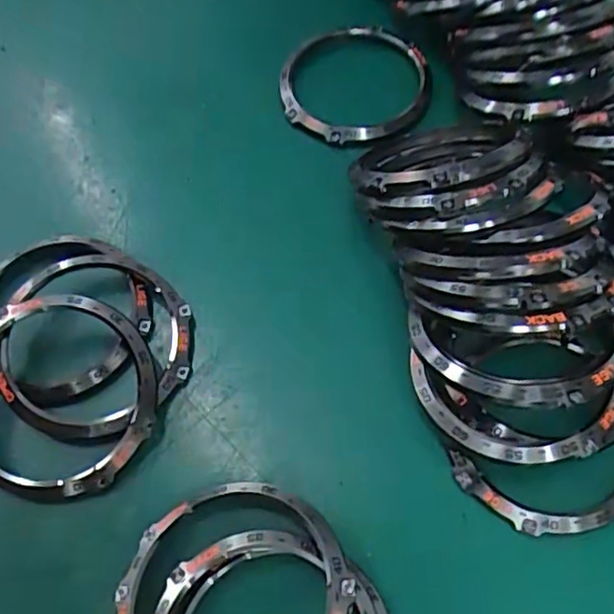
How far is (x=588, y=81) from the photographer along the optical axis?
0.533 feet

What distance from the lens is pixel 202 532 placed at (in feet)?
0.436

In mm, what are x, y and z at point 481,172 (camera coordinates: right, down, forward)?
(40, -31, 142)

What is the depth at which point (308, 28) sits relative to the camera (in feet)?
0.631

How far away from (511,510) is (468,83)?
11.8 centimetres

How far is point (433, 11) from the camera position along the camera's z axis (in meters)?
0.188

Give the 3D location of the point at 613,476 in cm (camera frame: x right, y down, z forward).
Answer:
(6.9, 3.8, 13.9)

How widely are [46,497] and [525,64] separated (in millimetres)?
163

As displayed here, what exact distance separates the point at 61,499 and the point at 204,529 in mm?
36

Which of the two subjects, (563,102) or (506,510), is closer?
(506,510)

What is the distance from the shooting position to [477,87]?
177 millimetres

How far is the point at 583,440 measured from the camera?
0.129 metres

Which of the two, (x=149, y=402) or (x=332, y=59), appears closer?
(x=149, y=402)

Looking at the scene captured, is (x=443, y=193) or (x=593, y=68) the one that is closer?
(x=443, y=193)

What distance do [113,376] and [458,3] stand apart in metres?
0.145

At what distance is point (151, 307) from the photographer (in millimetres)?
161

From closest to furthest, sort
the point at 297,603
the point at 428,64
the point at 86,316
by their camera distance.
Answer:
the point at 297,603
the point at 86,316
the point at 428,64

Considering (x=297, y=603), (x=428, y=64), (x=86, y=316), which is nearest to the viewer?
(x=297, y=603)

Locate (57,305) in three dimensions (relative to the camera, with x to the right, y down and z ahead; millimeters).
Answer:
(-61, 0, 150)

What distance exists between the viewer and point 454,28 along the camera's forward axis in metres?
0.186

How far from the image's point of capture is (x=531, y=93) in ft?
0.546

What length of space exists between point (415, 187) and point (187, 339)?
0.066 meters
